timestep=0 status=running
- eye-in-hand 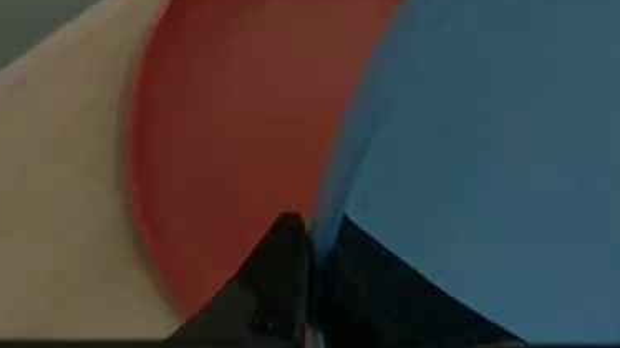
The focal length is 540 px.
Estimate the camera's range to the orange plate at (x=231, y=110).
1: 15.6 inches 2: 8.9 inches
2
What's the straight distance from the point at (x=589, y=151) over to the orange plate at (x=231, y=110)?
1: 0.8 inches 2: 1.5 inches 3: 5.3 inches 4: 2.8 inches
3
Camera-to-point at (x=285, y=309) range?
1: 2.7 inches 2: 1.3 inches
1
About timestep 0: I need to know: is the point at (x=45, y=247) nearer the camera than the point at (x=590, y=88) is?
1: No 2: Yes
1
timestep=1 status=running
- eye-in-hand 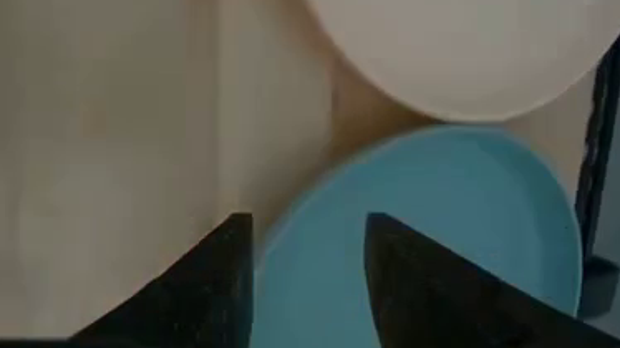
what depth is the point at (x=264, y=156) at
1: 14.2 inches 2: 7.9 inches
2
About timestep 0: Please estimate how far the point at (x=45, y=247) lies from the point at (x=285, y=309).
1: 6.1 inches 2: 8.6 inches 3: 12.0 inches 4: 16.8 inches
1
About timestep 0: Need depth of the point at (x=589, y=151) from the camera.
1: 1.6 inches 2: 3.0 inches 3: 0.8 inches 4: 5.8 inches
4
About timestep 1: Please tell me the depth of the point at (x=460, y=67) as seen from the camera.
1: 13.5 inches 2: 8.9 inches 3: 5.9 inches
2
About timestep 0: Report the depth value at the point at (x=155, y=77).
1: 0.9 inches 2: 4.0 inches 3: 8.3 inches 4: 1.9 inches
3
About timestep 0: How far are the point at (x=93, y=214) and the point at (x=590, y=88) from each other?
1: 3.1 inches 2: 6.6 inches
2
